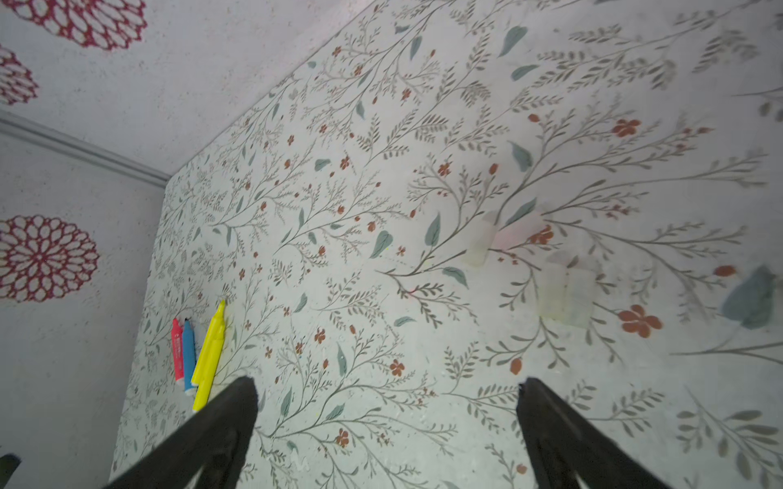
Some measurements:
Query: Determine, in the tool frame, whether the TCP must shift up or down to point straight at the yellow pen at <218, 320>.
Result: In the gripper frame, the vertical direction toward the yellow pen at <218, 320> is down.
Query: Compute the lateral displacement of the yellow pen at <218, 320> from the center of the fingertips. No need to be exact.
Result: The off-center distance of the yellow pen at <218, 320> from the gripper centerline is 26 cm to the left.
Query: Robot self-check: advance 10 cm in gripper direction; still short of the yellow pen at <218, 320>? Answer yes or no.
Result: Yes
